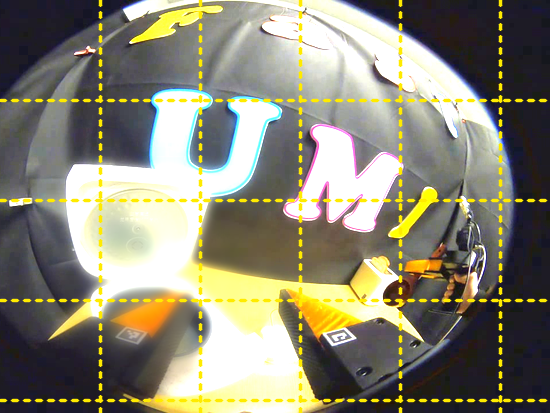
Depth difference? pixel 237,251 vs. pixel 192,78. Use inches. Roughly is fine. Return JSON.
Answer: {"result_in": 10}
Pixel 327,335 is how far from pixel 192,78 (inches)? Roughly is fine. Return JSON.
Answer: {"result_in": 22}
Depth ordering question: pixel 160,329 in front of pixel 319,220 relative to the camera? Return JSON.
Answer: {"result": true}
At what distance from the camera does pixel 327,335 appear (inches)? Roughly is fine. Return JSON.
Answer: {"result_in": 3}
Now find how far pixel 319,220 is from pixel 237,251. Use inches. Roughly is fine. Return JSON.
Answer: {"result_in": 11}
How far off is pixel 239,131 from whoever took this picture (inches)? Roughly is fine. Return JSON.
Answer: {"result_in": 16}
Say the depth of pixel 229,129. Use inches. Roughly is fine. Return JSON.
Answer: {"result_in": 16}
